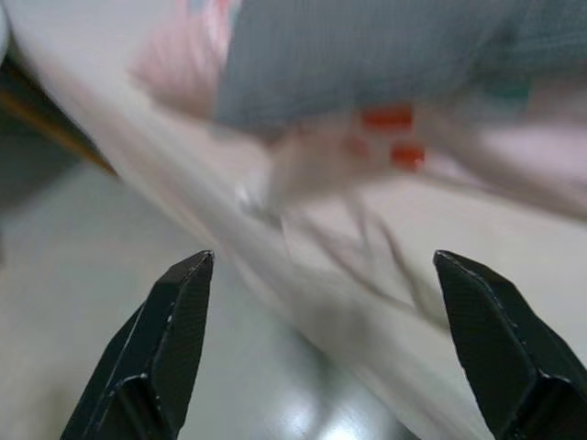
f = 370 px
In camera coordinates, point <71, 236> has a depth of eighty-six centimetres.
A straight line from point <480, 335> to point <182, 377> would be seven centimetres long.
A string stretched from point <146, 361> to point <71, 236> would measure ninety-three centimetres.
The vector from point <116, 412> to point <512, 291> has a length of nine centimetres.
